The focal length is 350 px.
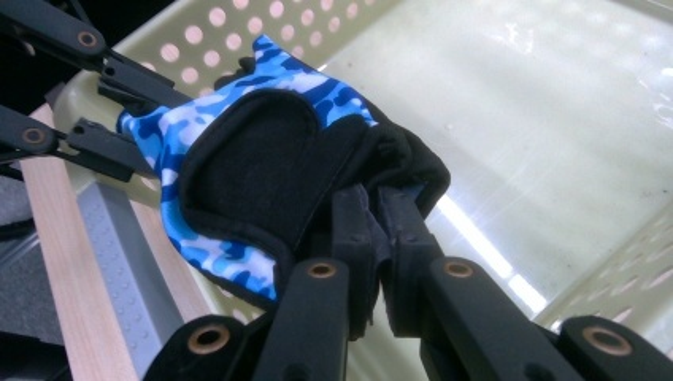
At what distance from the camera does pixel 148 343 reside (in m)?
0.099

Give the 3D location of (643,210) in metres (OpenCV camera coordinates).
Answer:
(0.137, 0.009, 0.152)

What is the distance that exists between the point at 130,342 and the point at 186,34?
144 mm

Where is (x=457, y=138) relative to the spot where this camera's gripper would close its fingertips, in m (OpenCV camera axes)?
(0.058, -0.035, 0.077)

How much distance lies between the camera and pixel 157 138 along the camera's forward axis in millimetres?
116

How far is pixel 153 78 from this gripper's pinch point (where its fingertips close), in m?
0.091

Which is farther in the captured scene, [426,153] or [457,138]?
[457,138]

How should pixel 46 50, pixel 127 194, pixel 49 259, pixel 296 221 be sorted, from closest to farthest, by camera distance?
1. pixel 296 221
2. pixel 46 50
3. pixel 127 194
4. pixel 49 259

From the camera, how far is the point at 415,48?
22.2 cm

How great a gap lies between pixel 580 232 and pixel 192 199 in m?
0.163

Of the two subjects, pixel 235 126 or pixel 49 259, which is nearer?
pixel 235 126

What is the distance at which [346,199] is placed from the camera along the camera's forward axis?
89 millimetres

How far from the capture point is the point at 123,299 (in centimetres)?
10.7

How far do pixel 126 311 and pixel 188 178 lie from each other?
48mm

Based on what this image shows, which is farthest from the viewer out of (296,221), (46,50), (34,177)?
(34,177)

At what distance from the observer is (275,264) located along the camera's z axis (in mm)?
83

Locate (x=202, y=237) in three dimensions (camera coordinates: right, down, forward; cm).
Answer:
(-3.4, 1.2, 8.9)

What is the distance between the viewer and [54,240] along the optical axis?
238 millimetres

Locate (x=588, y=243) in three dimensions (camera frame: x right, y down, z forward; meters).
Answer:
(0.113, 0.024, 0.153)

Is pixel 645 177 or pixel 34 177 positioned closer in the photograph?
pixel 645 177

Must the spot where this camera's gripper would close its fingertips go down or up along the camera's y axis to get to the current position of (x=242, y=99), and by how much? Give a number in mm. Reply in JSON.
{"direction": "up", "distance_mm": 33}

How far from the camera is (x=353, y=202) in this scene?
0.088 meters

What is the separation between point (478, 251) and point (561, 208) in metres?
0.044

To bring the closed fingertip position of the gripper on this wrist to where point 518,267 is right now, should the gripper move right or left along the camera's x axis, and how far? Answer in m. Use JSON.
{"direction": "right", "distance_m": 0.074}

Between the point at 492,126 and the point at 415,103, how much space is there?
46 mm

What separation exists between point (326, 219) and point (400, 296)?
0.027m

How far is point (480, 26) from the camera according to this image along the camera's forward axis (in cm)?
21.6
